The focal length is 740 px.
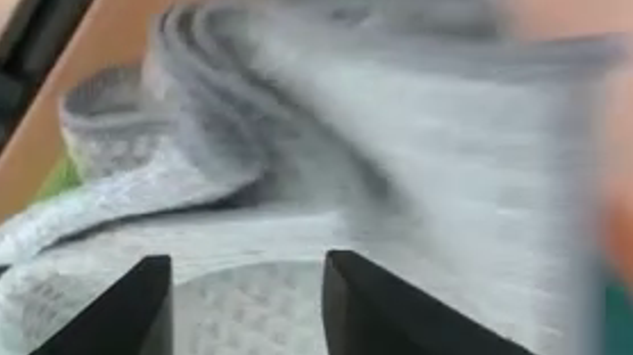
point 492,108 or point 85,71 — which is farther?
point 85,71

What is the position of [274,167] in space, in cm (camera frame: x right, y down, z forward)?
(-1.0, -0.2, 16.4)

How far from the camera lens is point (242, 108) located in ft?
0.522

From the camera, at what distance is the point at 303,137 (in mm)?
160

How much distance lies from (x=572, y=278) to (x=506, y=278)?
12mm

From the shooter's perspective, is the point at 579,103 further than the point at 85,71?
No

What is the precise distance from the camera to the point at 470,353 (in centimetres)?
7.6

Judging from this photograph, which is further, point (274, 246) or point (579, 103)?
point (274, 246)

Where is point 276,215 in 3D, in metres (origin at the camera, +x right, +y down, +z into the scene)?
(-0.009, 0.008, 0.164)

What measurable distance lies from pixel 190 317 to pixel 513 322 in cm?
7.6

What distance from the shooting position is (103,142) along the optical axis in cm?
17.6

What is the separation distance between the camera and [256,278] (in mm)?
181

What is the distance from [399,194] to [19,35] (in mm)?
147

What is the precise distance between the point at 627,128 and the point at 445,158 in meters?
0.094

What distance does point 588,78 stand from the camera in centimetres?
13.6

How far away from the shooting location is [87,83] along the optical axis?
19.0cm

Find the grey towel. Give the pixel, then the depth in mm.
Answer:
(354, 174), 160 mm

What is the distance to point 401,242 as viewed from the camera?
16.2 centimetres
